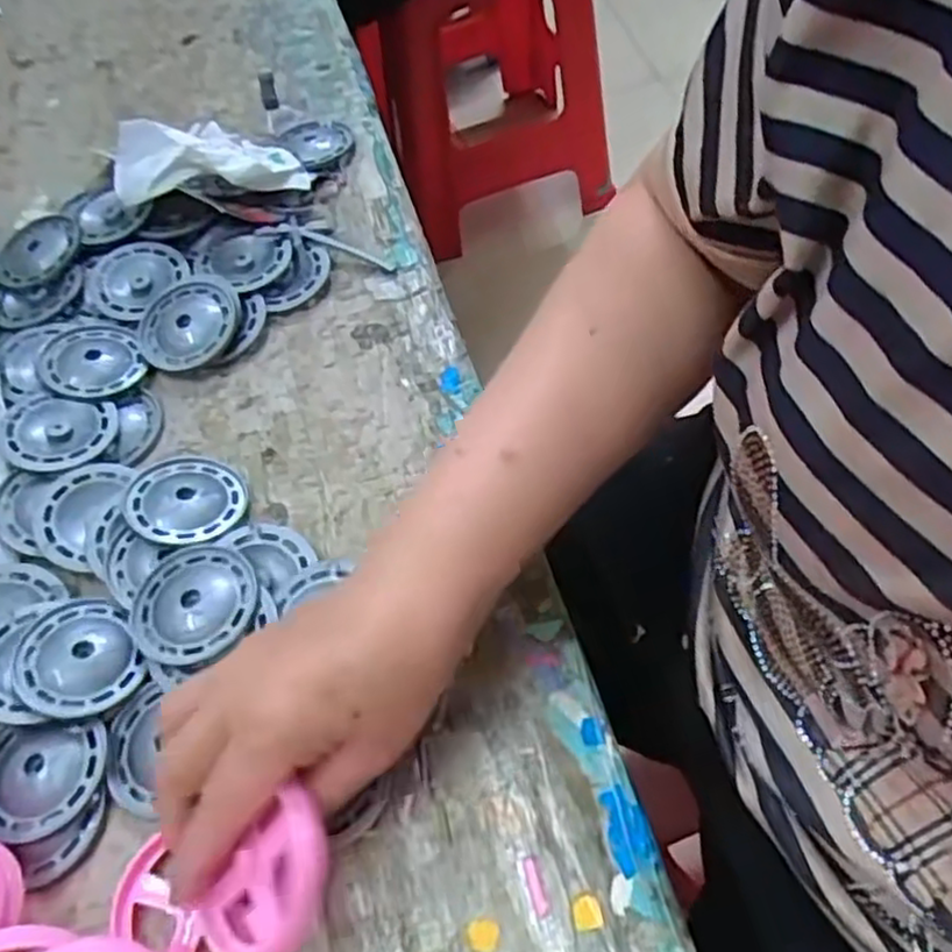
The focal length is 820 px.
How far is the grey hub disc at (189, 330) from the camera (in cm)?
46.3
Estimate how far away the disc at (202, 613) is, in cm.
37.0
